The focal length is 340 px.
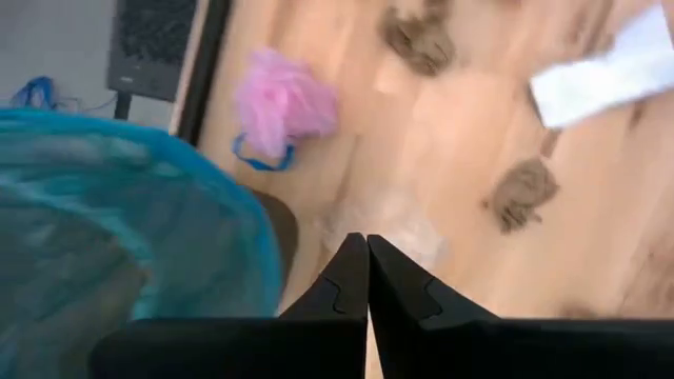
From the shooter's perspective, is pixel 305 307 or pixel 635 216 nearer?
pixel 305 307

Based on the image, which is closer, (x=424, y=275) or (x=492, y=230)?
(x=424, y=275)

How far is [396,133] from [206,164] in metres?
0.18

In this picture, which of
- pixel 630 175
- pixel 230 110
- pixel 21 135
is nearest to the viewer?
pixel 21 135

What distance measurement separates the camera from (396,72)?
0.34 m

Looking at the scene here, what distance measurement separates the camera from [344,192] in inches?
14.19

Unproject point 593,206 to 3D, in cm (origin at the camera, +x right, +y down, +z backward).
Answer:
(22.8, 1.2, -30.4)

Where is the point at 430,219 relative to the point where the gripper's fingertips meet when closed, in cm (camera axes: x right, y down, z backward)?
(8.0, 0.7, -23.2)

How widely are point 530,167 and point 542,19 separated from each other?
0.13m

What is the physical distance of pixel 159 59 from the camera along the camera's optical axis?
25.00 inches

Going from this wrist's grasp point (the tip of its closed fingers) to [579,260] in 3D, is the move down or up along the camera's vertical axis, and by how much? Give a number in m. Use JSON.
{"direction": "down", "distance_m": 0.043}

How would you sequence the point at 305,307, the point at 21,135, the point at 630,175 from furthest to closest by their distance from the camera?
the point at 630,175
the point at 21,135
the point at 305,307

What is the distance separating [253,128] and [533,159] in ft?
0.84

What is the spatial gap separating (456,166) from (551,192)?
0.284 feet

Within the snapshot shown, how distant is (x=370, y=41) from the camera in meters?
0.34

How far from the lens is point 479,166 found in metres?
0.33

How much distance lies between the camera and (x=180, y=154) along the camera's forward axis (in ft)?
0.82

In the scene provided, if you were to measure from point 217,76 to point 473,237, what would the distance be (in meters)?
0.33

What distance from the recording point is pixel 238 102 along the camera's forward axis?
30.1 cm

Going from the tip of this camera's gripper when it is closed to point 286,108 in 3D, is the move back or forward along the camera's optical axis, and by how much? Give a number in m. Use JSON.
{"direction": "forward", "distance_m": 0.190}

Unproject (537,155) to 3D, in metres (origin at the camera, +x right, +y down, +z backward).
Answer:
(0.182, -0.035, -0.312)

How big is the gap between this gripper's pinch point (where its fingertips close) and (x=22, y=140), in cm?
22.3

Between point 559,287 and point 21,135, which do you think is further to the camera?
point 559,287

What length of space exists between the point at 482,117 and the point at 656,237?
0.593 feet

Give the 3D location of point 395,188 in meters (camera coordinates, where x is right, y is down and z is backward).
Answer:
(0.056, -0.004, -0.347)

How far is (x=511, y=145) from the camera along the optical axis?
1.041ft

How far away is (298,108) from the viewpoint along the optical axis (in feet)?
1.00
